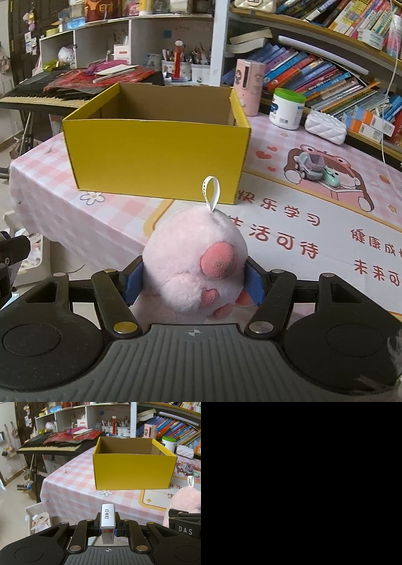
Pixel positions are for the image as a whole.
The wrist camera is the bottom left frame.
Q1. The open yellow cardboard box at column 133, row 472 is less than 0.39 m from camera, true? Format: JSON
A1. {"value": true}

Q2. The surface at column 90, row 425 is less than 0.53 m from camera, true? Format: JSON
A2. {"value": false}

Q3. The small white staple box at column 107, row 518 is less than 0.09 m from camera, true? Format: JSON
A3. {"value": false}

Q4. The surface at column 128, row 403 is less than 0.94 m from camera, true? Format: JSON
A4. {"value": true}

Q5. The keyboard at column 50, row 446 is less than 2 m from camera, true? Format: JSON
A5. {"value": true}

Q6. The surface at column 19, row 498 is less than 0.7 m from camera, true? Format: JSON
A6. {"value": false}

